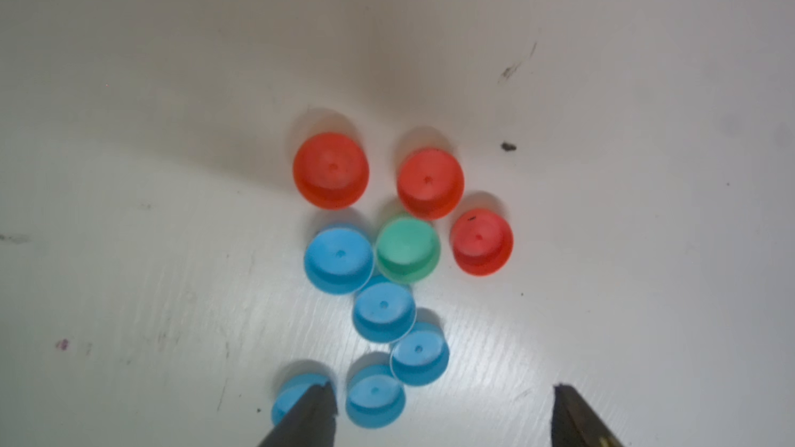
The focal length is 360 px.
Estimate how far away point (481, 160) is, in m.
0.145
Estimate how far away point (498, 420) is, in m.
0.181
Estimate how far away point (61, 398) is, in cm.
13.6
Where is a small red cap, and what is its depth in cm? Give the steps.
Location: (332, 168)
Endpoints: (293, 170), (368, 170)
Size in the image = 368 − 293 = 75 px
Actual size ≈ 2.7 cm
Distance = focal length × actual size / size in the image = 360 × 2.7 / 75 = 13.0 cm
